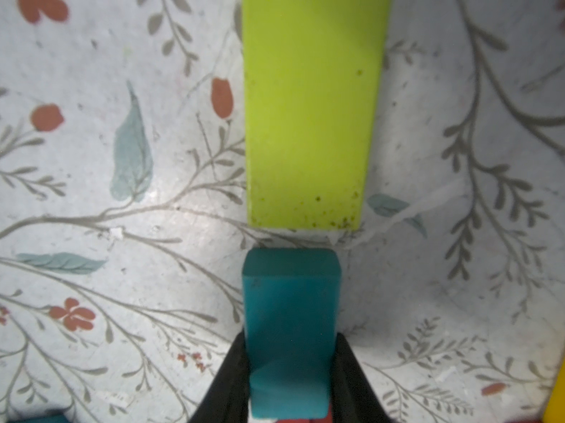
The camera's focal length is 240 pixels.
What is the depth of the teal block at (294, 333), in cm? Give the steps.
Real span ~ 2.9 cm
Opposite edges: (245, 333), (335, 334)
Span in the image = sqrt((335 - 245)**2 + (334 - 333)**2) = 90 px
Distance from the camera = focal length * real span / span in the image = 240 * 2.9 / 90 = 7.7 cm
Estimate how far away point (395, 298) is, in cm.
9.0
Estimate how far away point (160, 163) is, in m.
0.071
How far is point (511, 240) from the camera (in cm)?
8.3
